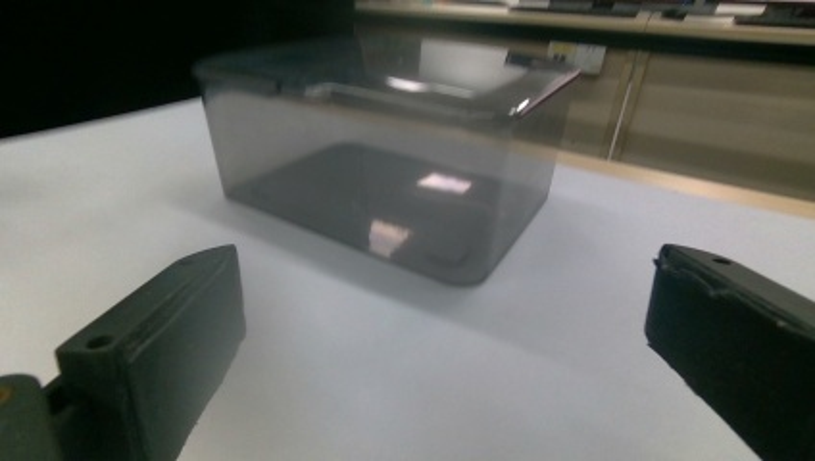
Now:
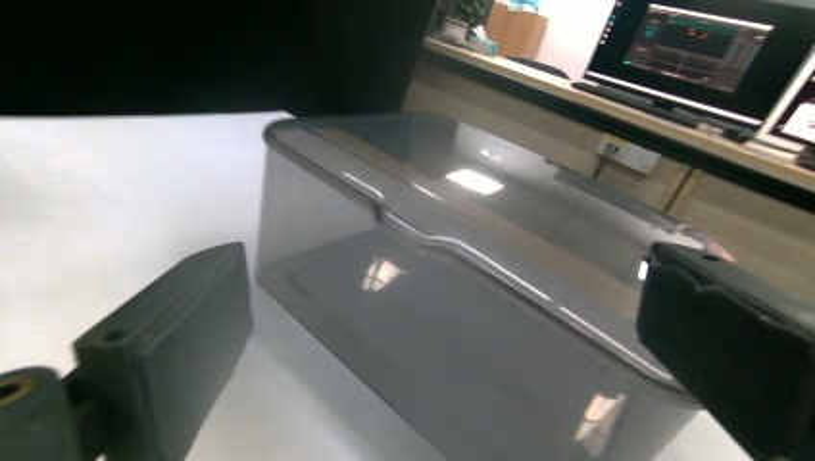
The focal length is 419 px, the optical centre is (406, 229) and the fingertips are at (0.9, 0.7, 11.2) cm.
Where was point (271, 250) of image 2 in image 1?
[229, 167]
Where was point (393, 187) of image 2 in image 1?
[292, 69]
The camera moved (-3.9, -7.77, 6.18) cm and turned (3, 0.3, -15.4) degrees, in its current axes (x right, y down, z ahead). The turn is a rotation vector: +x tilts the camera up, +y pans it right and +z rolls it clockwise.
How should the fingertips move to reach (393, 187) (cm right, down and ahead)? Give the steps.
Match in image 1: (292, 69)
Lens distortion: small
Without the rotation = (292, 69) rotated by (-3, -0.3, 15.4) degrees = (335, 69)
Shift in y = 69 - 187 = -118 px
Pixels from centre = 69 - 229 = -160 px
Depth = (focal length × move down - pixels from centre × move ahead) / shift = (419 × (-7.77) - (-160) × 6.18) / (-118) = (-3255.63 - (-988.8)) / (-118) = -2266.83 / (-118) = 19.2 cm
Right of the camera = (x - centre x) × depth / focal length = (393 - 406) × 19.2 / 419 = -0.6 cm
Down from the camera = (y - centre y) × depth / focal length = (187 - 229) × 19.2 / 419 = -1.9 cm
Offset = (right, down, depth) - fingertips = (-0.6, -1.9, 19.2) - (0.9, 0.7, 11.2) = (-1.5, -2.6, 8.0) cm
Would closing now pinch that exact spot? no
